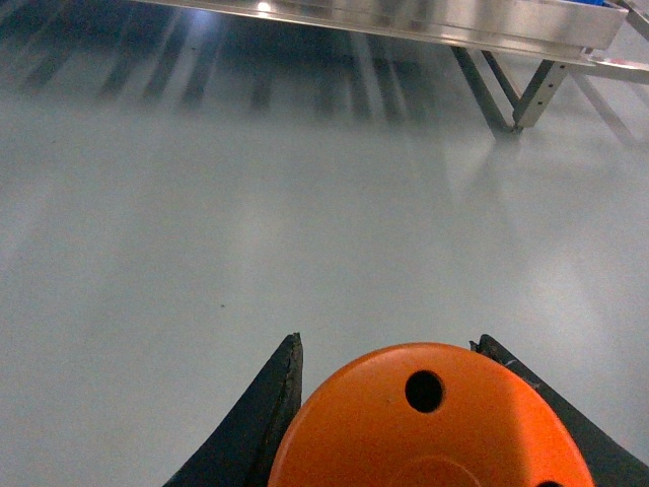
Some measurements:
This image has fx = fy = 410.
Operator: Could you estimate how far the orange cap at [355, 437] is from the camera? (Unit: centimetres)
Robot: about 6.1cm
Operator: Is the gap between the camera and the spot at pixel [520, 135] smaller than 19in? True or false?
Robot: false
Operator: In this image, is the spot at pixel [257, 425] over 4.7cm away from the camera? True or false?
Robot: true
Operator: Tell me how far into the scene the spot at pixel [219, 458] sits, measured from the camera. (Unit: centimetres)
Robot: about 6.3cm
